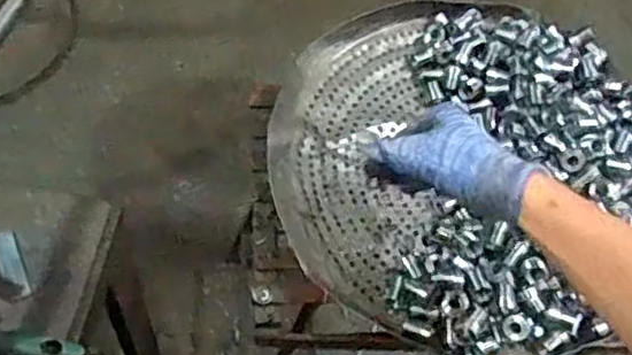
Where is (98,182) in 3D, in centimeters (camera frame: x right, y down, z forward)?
(-43.6, 0.8, 143.2)

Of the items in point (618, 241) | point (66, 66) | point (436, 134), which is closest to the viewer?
point (618, 241)

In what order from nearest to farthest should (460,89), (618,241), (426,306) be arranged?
(618,241) < (426,306) < (460,89)

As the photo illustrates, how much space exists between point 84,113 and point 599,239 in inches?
49.90

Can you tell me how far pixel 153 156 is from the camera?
58.22 inches

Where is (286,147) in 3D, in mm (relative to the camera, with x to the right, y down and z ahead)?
(-28, -29, 687)

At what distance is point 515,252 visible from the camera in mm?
616

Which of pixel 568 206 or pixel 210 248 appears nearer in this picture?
pixel 568 206

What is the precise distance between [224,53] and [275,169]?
1.055m

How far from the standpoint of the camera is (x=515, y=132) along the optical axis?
693 mm

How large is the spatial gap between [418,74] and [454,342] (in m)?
0.286

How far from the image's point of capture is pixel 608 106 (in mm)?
719

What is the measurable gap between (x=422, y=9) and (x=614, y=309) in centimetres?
43.2

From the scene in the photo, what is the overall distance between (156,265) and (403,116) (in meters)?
0.719

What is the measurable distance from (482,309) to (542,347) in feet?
0.198

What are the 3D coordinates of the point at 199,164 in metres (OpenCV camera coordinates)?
(-0.239, -0.027, 1.469)

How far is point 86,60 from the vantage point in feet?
5.168

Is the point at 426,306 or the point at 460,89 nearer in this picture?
the point at 426,306

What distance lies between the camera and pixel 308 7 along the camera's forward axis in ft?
5.760

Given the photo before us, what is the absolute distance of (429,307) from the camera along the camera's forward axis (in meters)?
0.624

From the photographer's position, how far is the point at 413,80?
29.88 inches

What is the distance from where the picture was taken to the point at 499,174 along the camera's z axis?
1.642 ft
